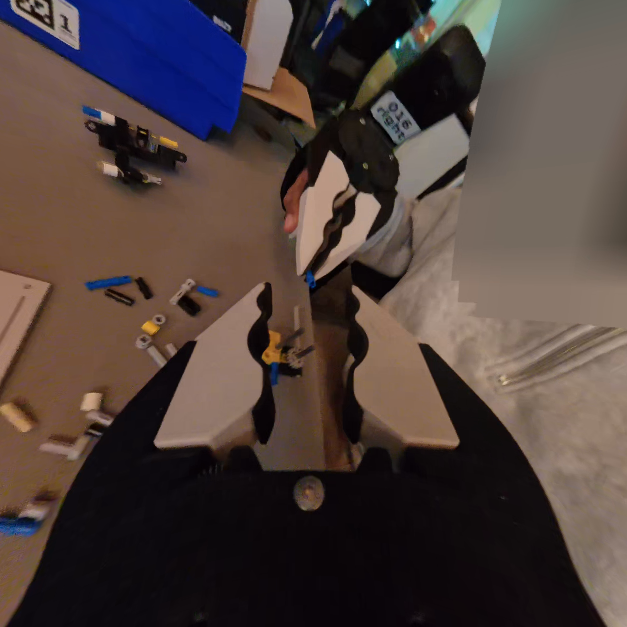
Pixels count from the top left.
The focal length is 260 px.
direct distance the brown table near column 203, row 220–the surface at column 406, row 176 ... 289 cm.
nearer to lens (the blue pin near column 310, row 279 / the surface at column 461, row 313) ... The blue pin near column 310, row 279.
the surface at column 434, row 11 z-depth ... 330 cm.
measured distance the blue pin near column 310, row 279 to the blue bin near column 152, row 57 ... 26 cm.
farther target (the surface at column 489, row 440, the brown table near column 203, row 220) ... The brown table near column 203, row 220.
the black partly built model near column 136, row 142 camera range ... 22 cm.
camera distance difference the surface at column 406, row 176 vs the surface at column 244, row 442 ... 256 cm.
